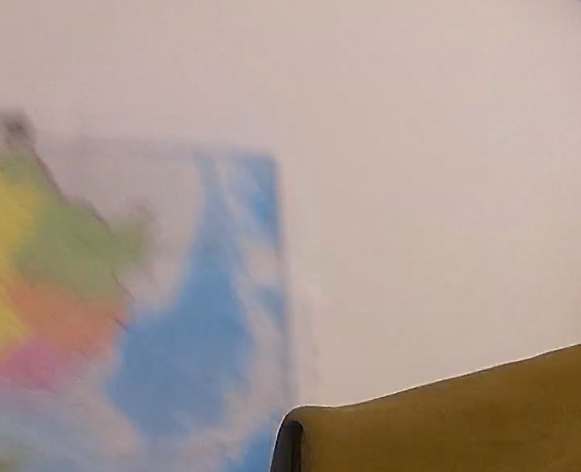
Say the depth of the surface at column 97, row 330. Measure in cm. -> 43.9 centimeters
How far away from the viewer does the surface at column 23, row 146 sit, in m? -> 0.460 meters
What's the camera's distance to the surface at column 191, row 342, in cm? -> 47.2 centimeters
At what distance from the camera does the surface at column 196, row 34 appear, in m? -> 0.566 meters
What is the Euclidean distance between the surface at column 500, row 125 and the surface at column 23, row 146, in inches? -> 27.0 inches
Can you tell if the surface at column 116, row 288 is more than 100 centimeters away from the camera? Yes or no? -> no
